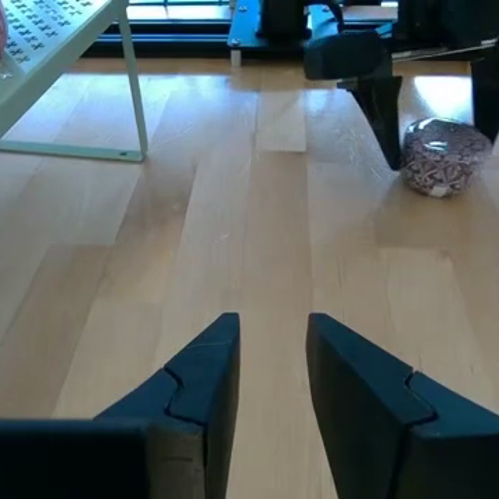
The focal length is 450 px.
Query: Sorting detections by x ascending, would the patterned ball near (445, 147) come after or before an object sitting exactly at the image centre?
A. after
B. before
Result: A
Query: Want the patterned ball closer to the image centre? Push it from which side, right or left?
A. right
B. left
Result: A
